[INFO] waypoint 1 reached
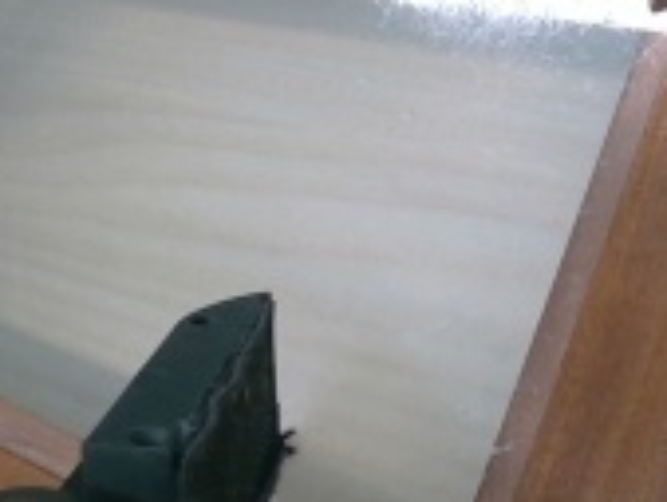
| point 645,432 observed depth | 8.0 cm |
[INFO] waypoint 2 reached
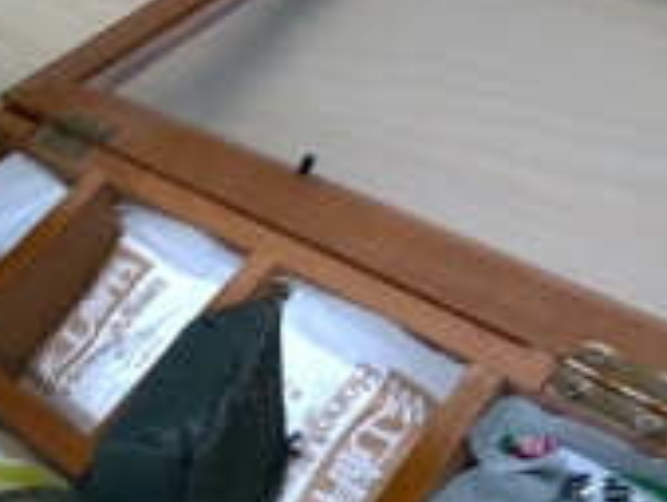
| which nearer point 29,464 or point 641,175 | point 29,464 |
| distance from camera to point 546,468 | 15.8 cm |
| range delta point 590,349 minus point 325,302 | -2.9 cm |
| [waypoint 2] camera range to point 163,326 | 22.0 cm |
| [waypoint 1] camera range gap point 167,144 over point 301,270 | 3.7 cm |
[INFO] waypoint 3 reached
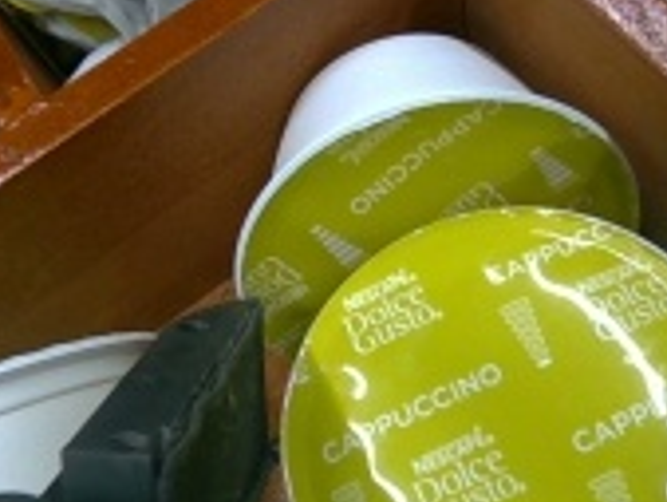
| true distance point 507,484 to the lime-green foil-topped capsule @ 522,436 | 0.5 cm |
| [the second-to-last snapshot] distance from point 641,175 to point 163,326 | 14.4 cm |
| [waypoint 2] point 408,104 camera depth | 29.8 cm |
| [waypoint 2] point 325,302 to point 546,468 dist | 6.3 cm |
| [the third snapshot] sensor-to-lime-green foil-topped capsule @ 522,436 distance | 9.0 cm |
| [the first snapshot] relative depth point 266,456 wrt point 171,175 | -12.9 cm |
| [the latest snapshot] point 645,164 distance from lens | 10.3 cm |
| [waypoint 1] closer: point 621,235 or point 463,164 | point 621,235 |
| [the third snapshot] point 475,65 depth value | 10.6 cm |
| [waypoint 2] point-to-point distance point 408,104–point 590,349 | 15.1 cm |
